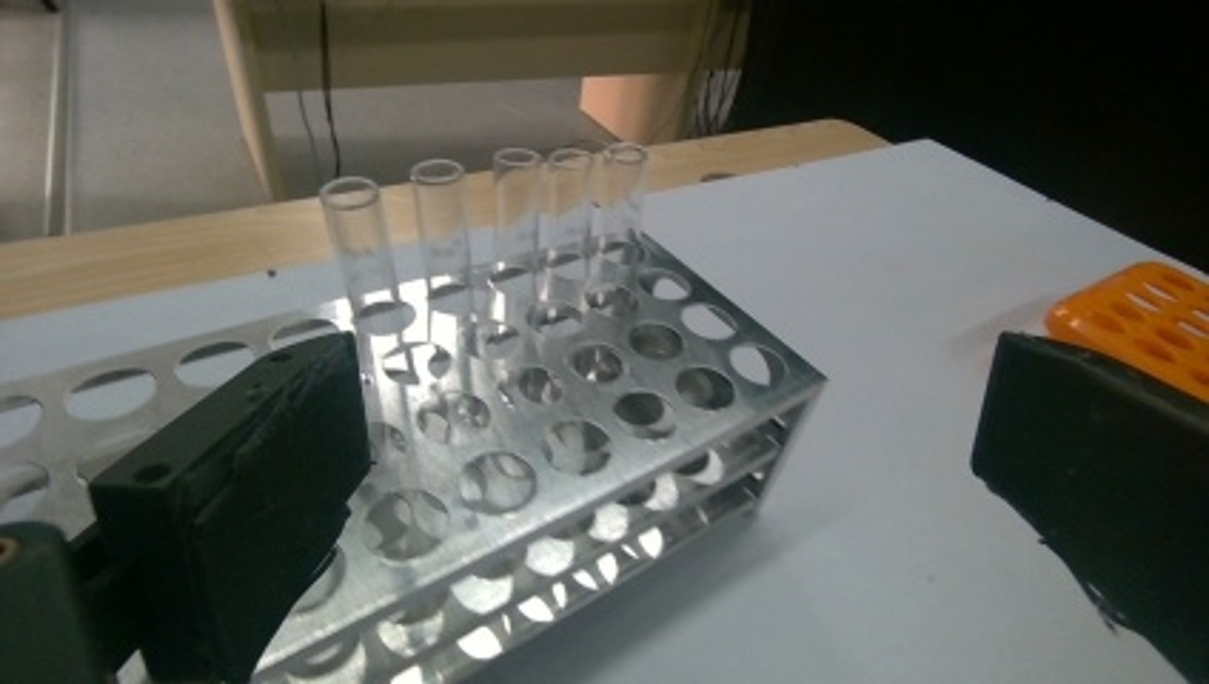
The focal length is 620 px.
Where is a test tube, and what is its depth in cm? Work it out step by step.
Pixel: (437, 175)
Edges: (421, 230), (466, 226)
Apparent size = √((466 − 421)² + (230 − 226)²) = 45 px
Physical size ≈ 1.4 cm
Distance from the camera = focal length × physical size / apparent size = 620 × 1.4 / 45 = 19.3 cm
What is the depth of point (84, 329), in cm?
26.8
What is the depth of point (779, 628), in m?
0.210
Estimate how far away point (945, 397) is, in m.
0.316
